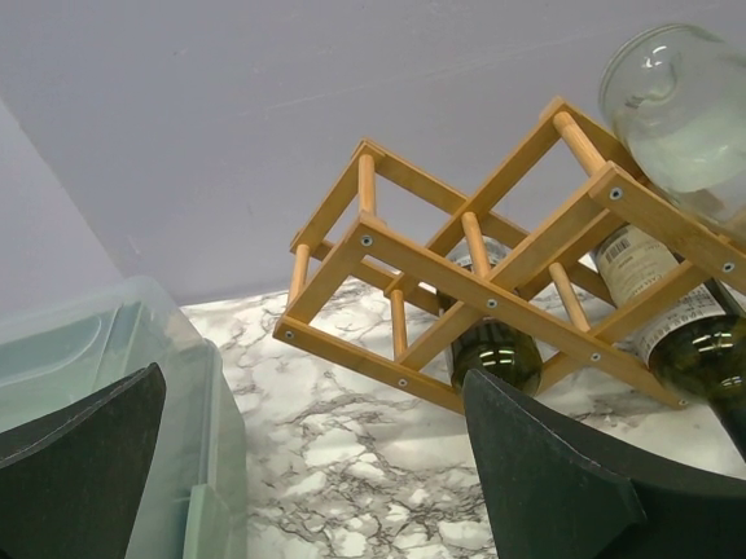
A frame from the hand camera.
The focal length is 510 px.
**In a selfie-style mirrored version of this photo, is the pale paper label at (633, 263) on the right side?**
no

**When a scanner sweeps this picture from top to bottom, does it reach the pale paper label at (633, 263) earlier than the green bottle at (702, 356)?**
yes

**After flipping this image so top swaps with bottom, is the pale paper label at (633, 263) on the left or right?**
right

